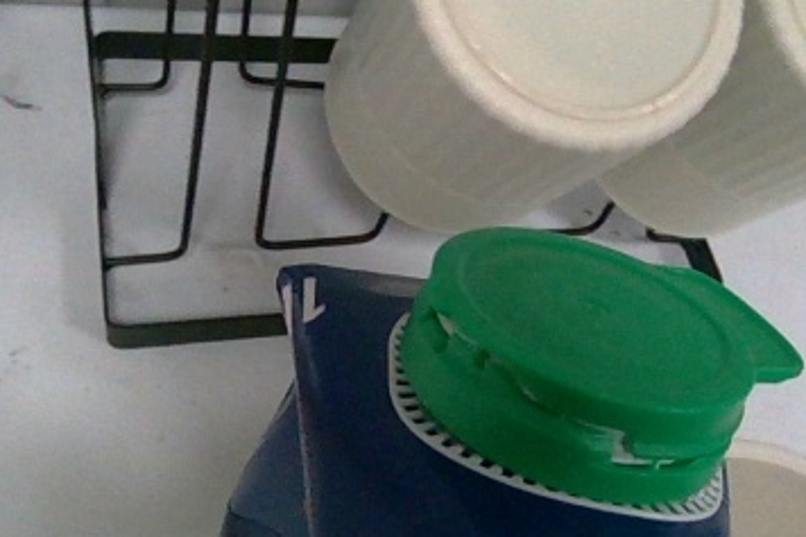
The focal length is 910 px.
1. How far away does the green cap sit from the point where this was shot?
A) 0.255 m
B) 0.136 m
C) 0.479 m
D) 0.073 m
D
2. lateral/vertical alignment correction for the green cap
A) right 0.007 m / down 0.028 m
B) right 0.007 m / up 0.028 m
B
